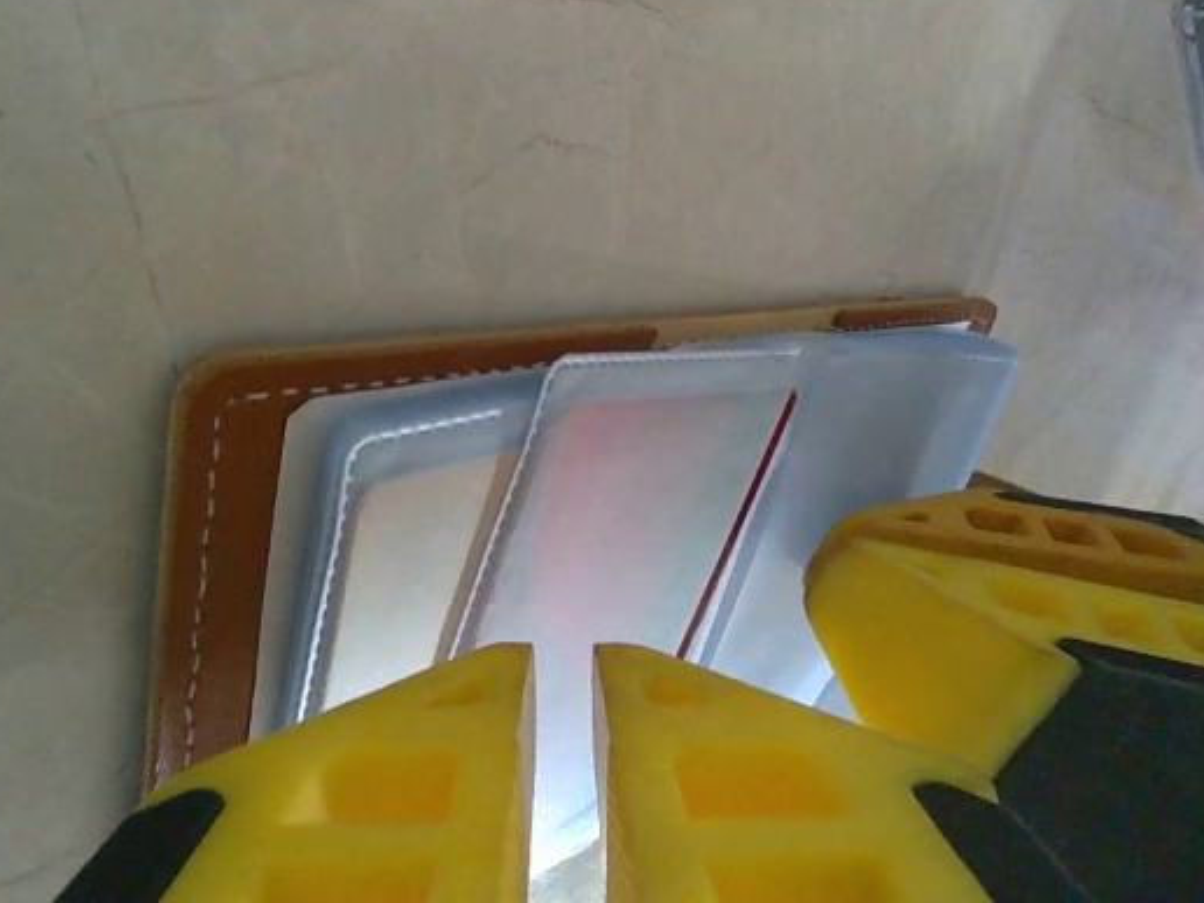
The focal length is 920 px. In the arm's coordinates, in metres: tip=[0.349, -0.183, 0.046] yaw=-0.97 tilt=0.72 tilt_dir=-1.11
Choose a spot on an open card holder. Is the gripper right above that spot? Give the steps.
Open card holder: at (208, 530)
Spot straight below the gripper: (423, 561)
Offset right in the image ≈ -0.022 m
Offset up in the image ≈ 0.019 m
Image right, in the arm's axes = (cos(yaw), sin(yaw)) = (cos(-0.97), sin(-0.97)) = (0.565, -0.825)
Image up, in the arm's axes = (-sin(yaw), cos(yaw)) = (0.825, 0.565)
Move = offset right · image right + offset up · image up = -0.022 · (0.565, -0.825) + 0.019 · (0.825, 0.565) = (0.003, 0.029) m
Target = tip + move = (0.349, -0.183) + (0.003, 0.029) = (0.352, -0.154) m
Distance to move = √(0.003² + 0.029²) = 0.029 m
Lined up (within 0.02 m)? 0.029 ≥ 0.02, so no
